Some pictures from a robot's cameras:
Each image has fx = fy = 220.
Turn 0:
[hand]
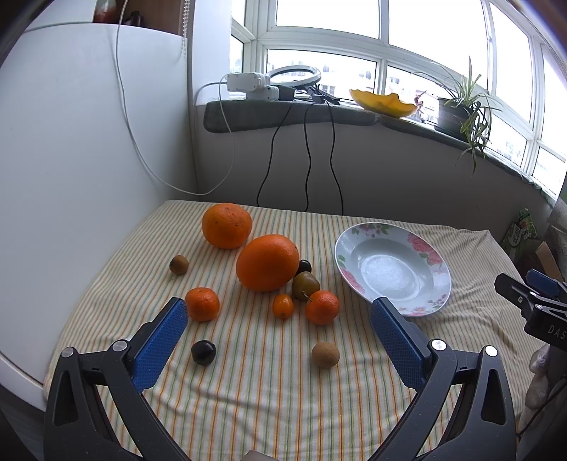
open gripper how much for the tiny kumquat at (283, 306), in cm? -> 2.4 centimeters
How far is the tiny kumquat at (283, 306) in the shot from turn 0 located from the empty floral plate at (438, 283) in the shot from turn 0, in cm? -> 21.8 centimeters
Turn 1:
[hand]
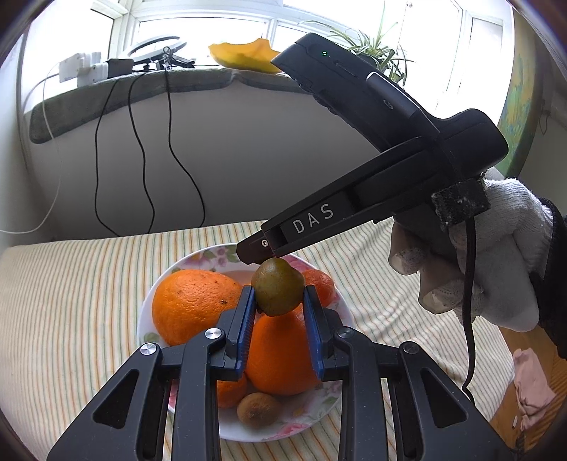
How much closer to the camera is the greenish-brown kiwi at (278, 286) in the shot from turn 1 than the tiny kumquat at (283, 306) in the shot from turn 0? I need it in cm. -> 11.9 centimeters
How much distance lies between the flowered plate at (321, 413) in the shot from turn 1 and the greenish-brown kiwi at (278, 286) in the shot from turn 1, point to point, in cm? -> 10.2 centimeters
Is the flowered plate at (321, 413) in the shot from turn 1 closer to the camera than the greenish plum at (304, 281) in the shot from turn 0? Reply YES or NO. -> YES
